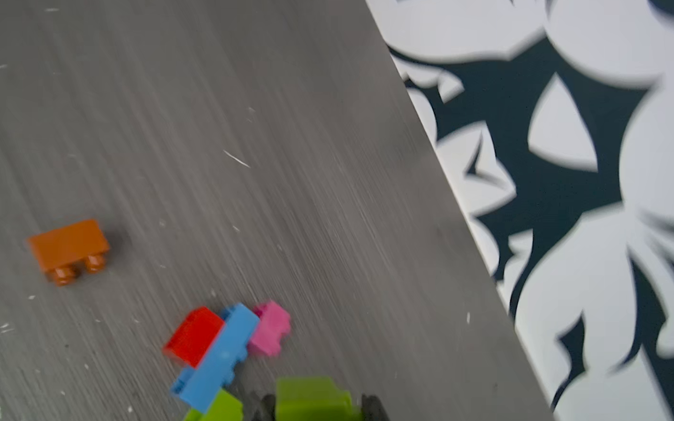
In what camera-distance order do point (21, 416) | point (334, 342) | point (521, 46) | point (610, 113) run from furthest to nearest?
point (521, 46), point (610, 113), point (334, 342), point (21, 416)

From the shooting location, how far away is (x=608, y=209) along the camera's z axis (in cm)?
43.0

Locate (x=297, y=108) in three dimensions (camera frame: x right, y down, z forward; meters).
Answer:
(-0.042, -0.099, 0.345)

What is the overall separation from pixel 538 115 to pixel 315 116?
1.031ft

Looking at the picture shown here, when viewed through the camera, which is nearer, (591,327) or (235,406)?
(235,406)

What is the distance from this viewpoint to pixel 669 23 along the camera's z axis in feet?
1.174

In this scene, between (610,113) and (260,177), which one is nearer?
(260,177)

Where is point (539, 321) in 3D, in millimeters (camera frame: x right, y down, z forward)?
(327, 169, 517)

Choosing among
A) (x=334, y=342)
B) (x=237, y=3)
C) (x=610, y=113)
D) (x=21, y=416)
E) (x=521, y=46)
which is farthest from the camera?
(x=521, y=46)

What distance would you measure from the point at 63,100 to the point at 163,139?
0.063m

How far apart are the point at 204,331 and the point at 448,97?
47.6cm

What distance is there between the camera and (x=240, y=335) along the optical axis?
20.4 centimetres

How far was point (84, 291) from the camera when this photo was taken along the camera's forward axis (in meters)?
0.191

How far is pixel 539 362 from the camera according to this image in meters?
0.484

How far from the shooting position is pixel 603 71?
1.308 ft

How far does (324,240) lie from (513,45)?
1.218 ft

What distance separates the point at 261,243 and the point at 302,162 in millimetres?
94

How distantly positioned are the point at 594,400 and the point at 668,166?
340mm

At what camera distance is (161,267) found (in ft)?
0.721

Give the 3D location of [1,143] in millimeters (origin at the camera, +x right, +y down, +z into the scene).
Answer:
(-202, -38, 192)

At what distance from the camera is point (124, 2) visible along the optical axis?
10.59 inches

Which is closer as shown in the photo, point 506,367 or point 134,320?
point 134,320

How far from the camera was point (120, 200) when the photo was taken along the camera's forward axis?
0.219 metres
